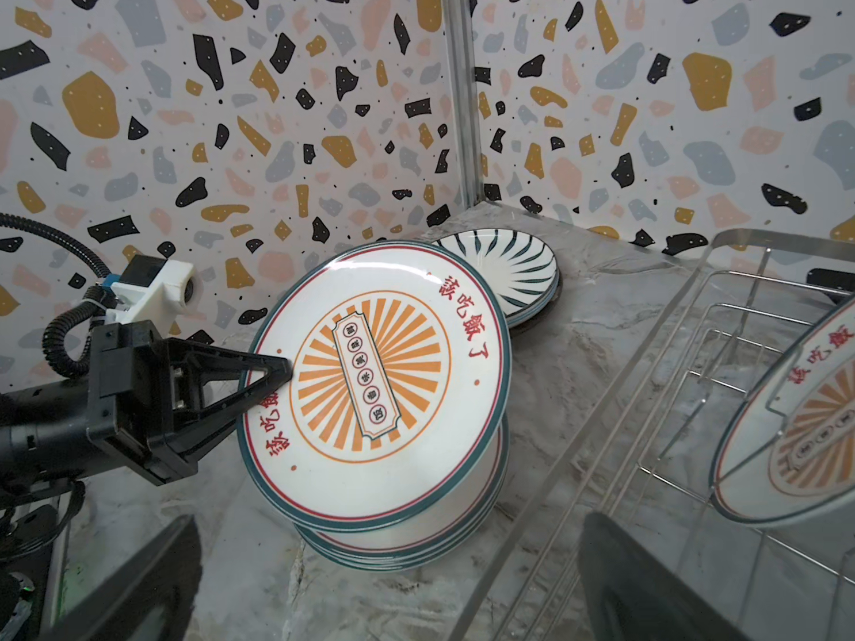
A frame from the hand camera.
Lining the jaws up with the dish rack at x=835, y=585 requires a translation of 263 mm to the right and 149 mm down.
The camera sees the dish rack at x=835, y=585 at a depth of 227 mm.
